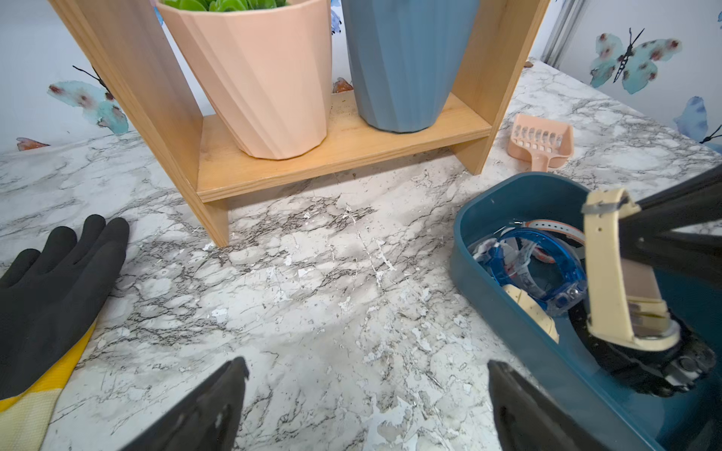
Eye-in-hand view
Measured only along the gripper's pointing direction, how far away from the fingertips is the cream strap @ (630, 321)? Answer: 3.0 centimetres.
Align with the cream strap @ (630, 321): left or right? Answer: Right.
